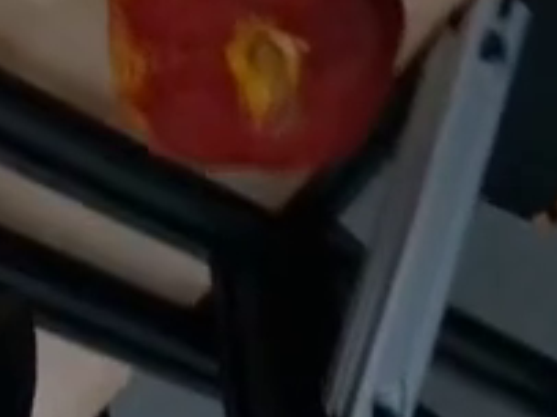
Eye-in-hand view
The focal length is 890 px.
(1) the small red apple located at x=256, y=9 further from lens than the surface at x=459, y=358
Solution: no
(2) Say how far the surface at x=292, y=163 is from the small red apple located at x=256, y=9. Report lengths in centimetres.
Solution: 4.2 centimetres
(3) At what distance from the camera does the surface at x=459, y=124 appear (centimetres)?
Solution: 26.4 centimetres
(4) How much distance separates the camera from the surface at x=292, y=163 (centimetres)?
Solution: 21.9 centimetres
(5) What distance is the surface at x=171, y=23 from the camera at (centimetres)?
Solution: 19.6 centimetres
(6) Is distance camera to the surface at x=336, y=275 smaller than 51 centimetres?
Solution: yes
